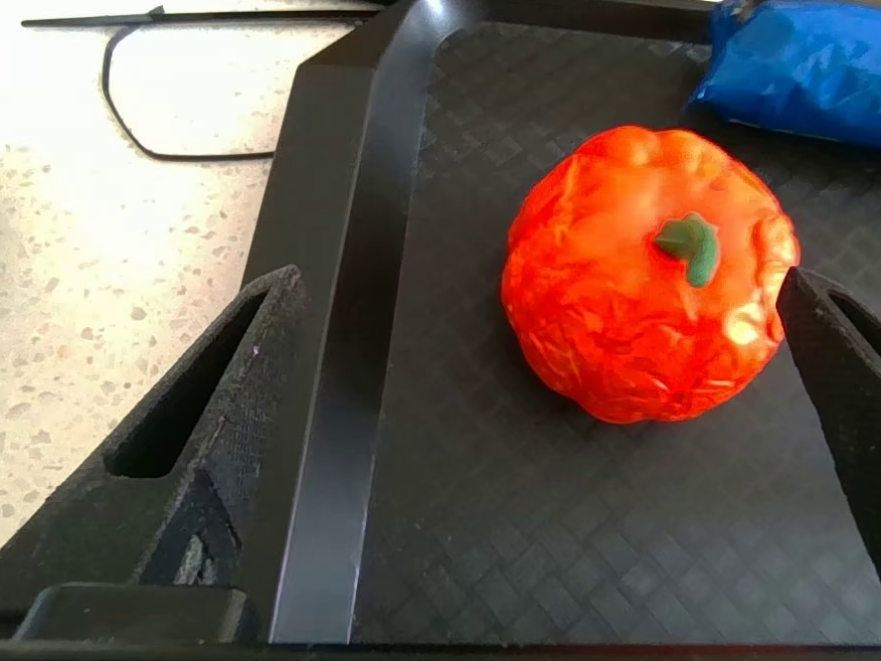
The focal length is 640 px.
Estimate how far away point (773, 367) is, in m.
0.21
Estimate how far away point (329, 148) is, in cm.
20.1
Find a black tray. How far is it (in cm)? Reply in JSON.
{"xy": [566, 528], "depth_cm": 18.0}
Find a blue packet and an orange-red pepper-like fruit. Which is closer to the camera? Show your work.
Blue packet: pixel (867, 71), depth: about 21.3 cm
Orange-red pepper-like fruit: pixel (650, 240), depth: about 15.8 cm
Depths: 15.8 < 21.3
Closer: orange-red pepper-like fruit
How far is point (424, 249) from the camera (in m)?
0.22
